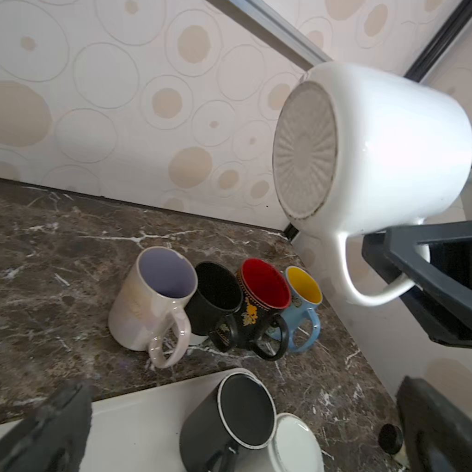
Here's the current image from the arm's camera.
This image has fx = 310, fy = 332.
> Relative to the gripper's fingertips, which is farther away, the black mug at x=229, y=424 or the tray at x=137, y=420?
The tray.
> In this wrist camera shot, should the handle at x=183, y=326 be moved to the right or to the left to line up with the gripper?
Right.
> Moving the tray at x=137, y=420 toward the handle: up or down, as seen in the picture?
Up.
